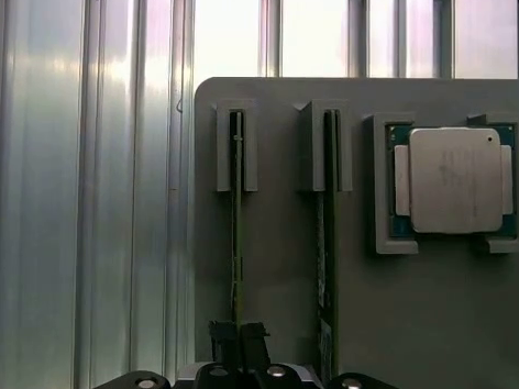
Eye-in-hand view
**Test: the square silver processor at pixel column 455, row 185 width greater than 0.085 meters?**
no

